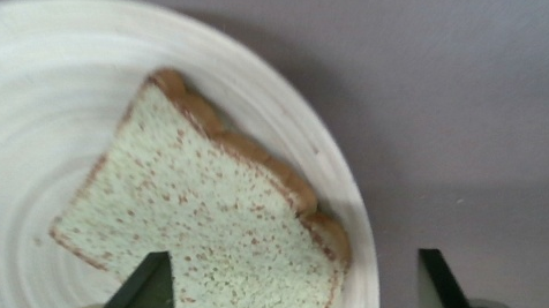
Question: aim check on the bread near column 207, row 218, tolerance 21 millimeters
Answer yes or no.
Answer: No.

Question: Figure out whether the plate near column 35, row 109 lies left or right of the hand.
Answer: left

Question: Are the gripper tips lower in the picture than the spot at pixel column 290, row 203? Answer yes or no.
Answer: Yes.

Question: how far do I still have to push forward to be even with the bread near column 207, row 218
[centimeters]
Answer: 7

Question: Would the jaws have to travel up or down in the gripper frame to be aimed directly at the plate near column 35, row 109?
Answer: up

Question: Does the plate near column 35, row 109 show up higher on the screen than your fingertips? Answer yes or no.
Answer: Yes.

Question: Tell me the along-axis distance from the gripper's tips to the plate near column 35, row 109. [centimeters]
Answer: 8

